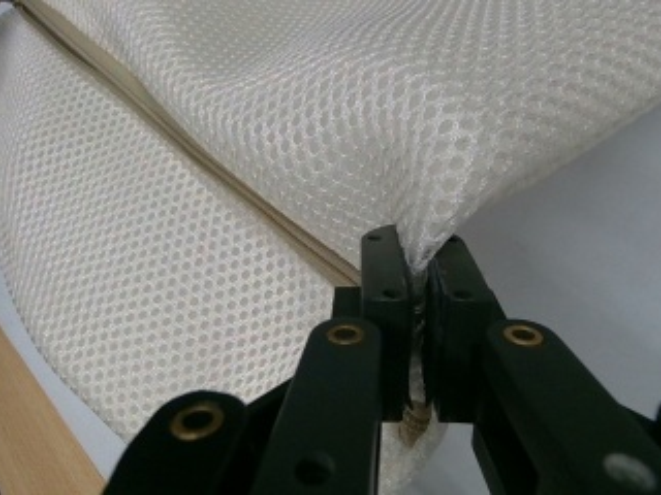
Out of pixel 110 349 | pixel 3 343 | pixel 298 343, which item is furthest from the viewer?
pixel 3 343

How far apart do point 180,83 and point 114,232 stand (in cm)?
5.9

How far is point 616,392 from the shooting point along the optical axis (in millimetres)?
130

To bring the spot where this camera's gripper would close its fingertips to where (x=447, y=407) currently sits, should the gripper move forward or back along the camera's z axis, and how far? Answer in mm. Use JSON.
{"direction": "back", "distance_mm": 36}

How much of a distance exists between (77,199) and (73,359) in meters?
0.063

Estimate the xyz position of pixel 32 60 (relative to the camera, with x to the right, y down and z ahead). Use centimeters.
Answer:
(-13.2, -8.3, 21.0)

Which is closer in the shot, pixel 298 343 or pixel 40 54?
pixel 298 343

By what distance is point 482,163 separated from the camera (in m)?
0.088

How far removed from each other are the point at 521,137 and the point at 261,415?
0.072m

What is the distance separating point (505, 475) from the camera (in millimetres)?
60

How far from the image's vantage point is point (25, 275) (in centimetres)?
18.0

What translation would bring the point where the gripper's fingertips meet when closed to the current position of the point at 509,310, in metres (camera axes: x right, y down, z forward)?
(0.044, 0.016, 0.041)

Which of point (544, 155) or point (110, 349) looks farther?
point (110, 349)

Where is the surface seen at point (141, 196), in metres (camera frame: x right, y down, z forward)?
(-0.068, -0.018, 0.170)

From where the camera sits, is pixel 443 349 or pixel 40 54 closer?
pixel 443 349

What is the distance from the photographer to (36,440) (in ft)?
0.740

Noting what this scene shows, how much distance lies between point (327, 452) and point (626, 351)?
12.5cm

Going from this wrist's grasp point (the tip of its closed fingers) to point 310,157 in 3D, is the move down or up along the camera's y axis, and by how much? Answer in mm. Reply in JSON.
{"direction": "up", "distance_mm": 28}

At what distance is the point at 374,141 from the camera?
0.100 meters

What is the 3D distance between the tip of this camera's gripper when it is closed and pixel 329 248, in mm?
25

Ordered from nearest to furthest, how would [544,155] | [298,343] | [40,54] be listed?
[544,155] → [298,343] → [40,54]

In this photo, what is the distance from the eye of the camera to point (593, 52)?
91 mm

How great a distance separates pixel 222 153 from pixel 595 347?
0.436ft

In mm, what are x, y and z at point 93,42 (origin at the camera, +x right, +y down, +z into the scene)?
(-99, -87, 197)

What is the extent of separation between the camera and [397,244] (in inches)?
3.70

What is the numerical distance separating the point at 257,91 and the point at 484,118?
6.8 cm

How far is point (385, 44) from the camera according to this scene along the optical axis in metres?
0.111
